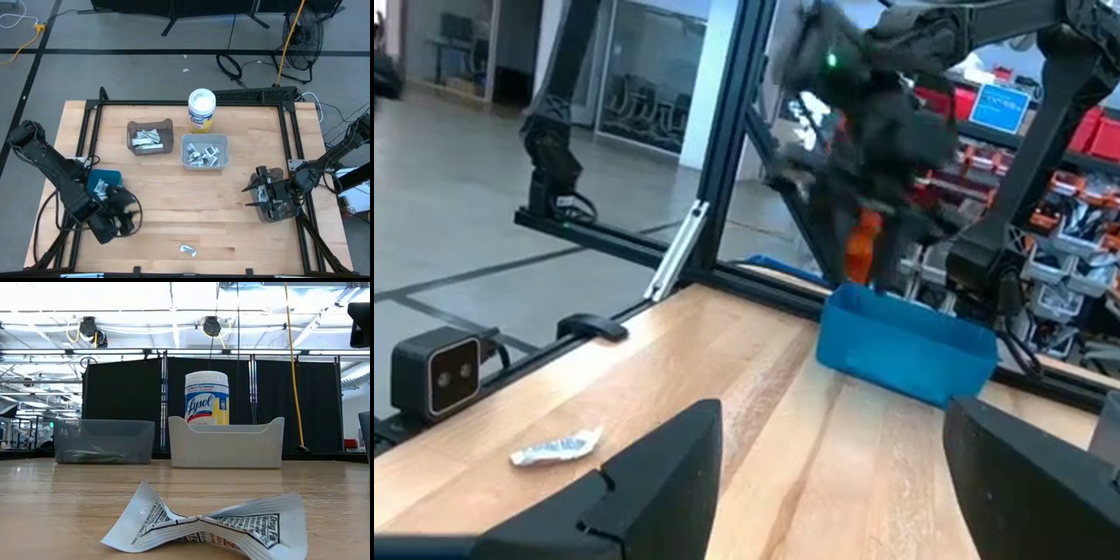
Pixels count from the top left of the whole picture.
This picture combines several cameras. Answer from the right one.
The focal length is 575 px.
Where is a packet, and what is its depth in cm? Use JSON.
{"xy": [555, 449], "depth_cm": 36.4}
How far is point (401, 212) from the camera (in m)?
3.134
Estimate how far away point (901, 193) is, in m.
0.484
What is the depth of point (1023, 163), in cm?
64.9
